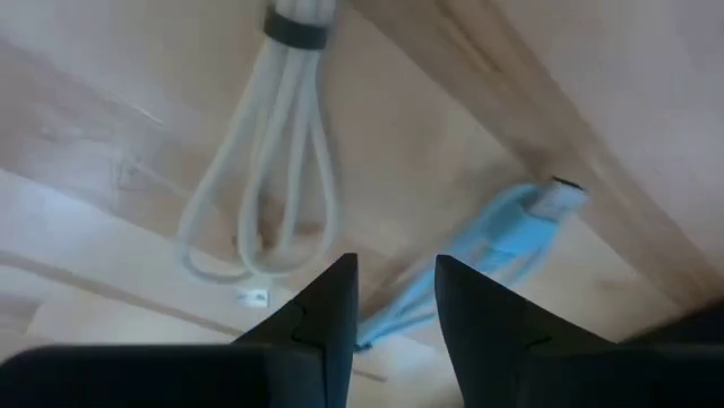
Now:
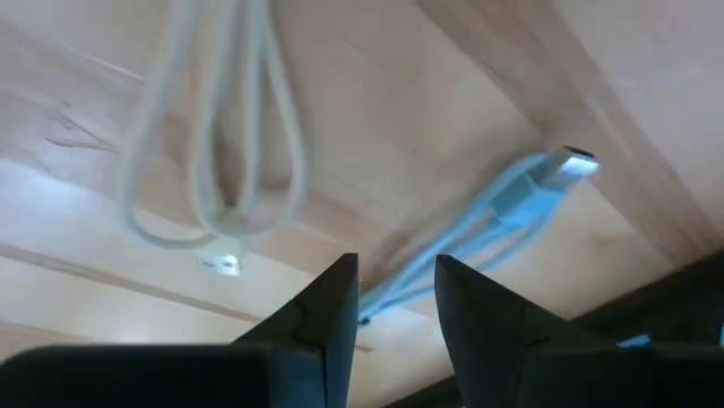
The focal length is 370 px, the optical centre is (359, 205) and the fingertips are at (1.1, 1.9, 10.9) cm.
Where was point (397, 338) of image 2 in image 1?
[407, 367]
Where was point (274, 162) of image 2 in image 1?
[308, 211]
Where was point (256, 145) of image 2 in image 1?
[296, 194]
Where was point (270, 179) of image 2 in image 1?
[305, 224]
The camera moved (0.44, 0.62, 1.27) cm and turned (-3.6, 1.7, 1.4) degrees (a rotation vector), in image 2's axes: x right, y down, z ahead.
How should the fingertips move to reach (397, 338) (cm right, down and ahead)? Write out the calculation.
In image 1: (407, 367)
Lens distortion: small
Corrected for the turn = (407, 367) rotated by (3.6, -1.7, -1.4) degrees = (398, 338)
Disparity in x = 398 − 397 = 1 px, too small to triangulate
Depth ≈ 18.5 cm
Right of the camera = (x − centre x) × depth / focal length = (397 − 359) × 18.5 / 370 = 1.9 cm
Down from the camera = (y − centre y) × depth / focal length = (338 − 205) × 18.5 / 370 = 6.7 cm
Offset = (right, down, depth) − fingertips = (1.9, 6.7, 18.5) − (1.1, 1.9, 10.9) = (0.8, 4.8, 7.6) cm
Between the fingers? no
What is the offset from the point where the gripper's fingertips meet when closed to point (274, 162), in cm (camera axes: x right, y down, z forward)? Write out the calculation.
In image 1: (308, 211)
Lens distortion: small
Corrected for the turn = (308, 211) rotated by (3.6, -1.7, -1.4) degrees = (297, 189)
Disparity in y = 189 − 162 = 27 px
Pixels from centre = 189 − 205 = -16 px
Depth = (focal length × move down − pixels from centre × move ahead) / disparity = (370 × 0.62 − (-16) × 1.27) / 27 = (229.4 − (-20.32)) / 27 = 249.72 / 27 = 9.2 cm
Right of the camera = (x − centre x) × depth / focal length = (274 − 359) × 9.2 / 370 = -2.1 cm
Down from the camera = (y − centre y) × depth / focal length = (162 − 205) × 9.2 / 370 = -1.1 cm
Offset = (right, down, depth) − fingertips = (-2.1, -1.1, 9.2) − (1.1, 1.9, 10.9) = (-3.2, -3.0, -1.7) cm
Between the fingers? no
